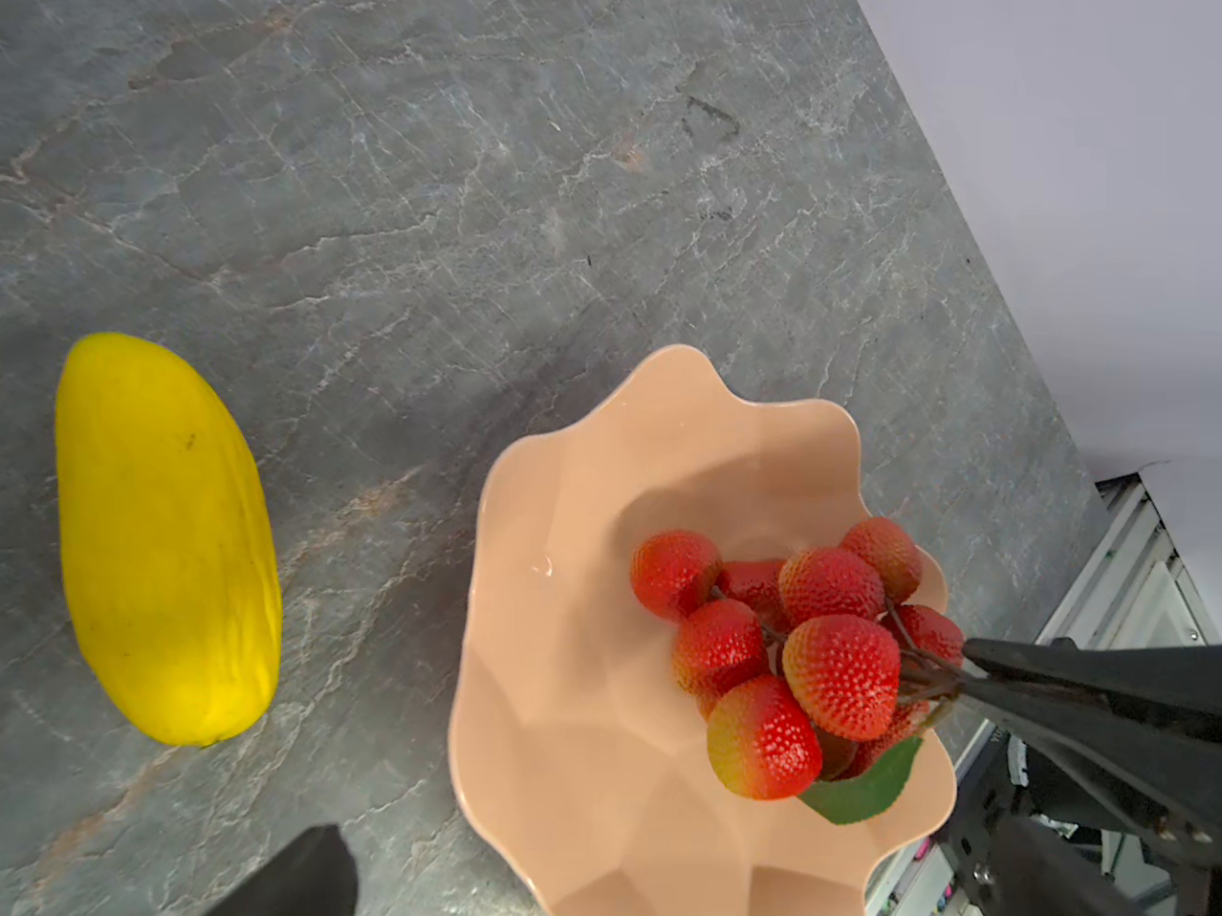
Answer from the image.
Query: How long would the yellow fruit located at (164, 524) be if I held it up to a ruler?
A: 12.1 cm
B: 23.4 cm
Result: A
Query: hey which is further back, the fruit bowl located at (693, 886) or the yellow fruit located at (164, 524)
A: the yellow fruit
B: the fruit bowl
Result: B
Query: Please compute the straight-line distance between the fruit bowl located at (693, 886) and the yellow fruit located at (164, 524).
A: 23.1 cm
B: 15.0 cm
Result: A
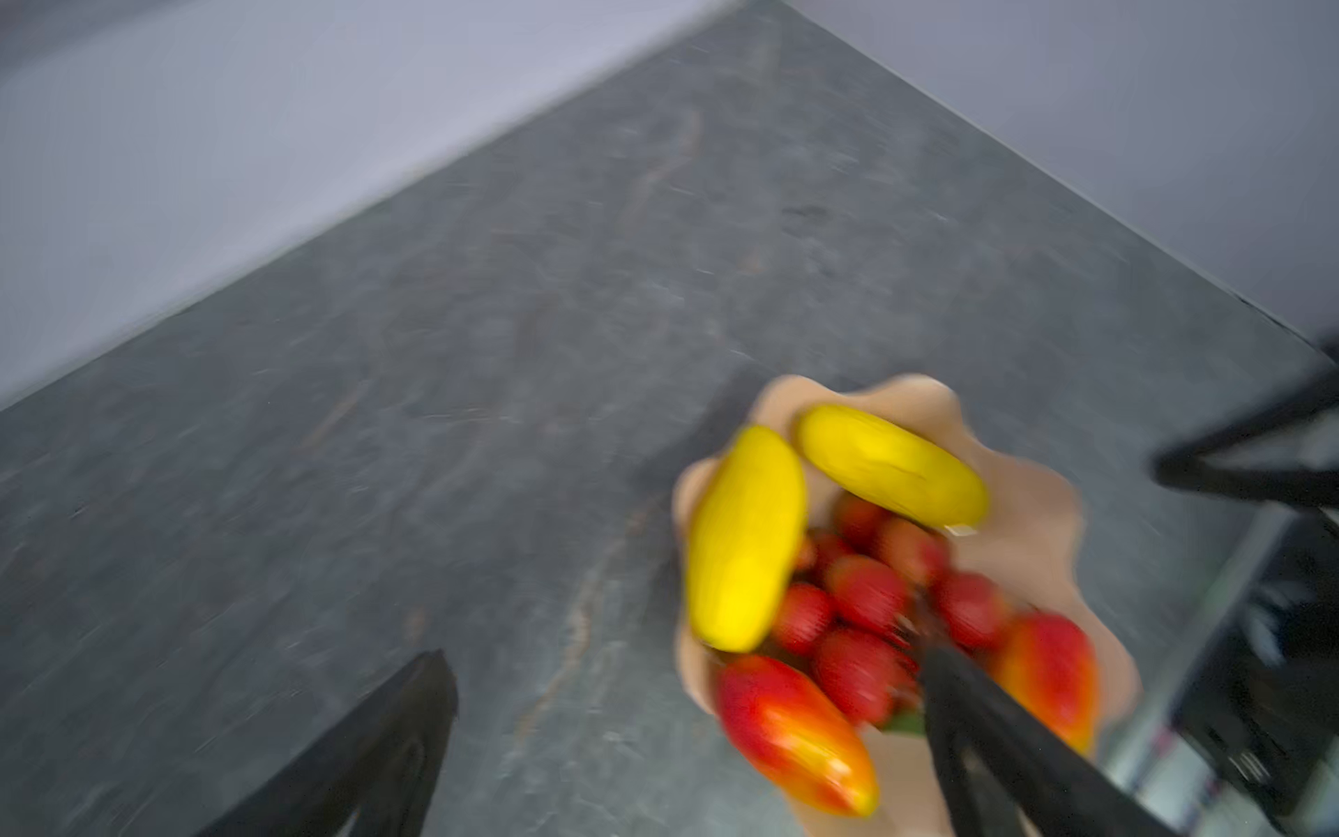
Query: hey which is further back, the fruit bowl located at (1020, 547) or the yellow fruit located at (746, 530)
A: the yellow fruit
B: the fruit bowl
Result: B
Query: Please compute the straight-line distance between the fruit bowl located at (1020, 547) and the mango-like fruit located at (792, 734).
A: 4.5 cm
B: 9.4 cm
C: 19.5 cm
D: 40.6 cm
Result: C
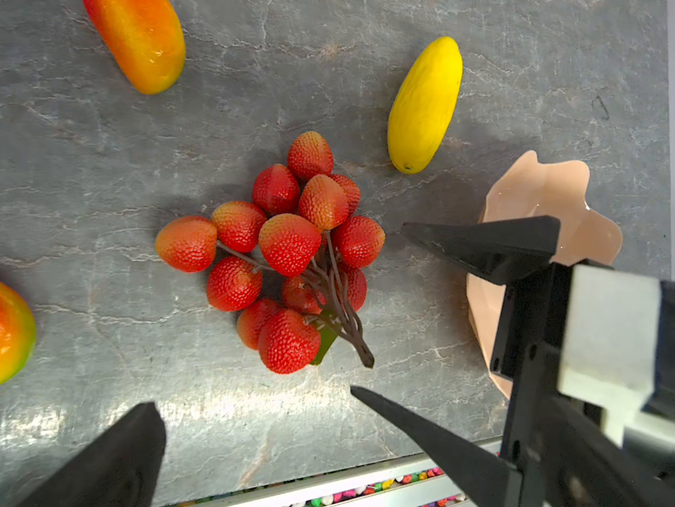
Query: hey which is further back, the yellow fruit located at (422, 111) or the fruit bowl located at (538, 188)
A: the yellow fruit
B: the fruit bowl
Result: B
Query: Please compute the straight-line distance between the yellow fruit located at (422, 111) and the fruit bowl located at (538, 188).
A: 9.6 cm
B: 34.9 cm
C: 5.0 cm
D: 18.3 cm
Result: D
